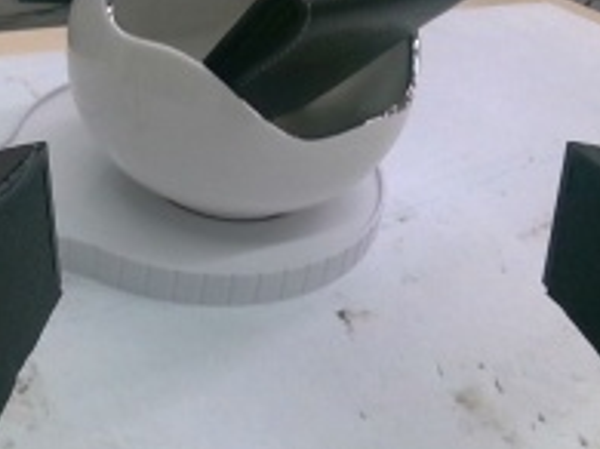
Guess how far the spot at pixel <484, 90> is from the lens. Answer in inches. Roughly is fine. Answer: 18 inches, roughly.
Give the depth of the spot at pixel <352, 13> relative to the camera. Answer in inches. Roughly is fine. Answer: About 8 inches from the camera.
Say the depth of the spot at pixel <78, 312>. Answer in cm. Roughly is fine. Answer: 23 centimetres.
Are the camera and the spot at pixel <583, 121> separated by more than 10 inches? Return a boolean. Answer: True
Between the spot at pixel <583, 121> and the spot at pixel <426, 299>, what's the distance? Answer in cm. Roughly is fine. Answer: That's roughly 24 centimetres.
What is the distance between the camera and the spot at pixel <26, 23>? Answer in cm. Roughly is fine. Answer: Somewhere near 186 centimetres.
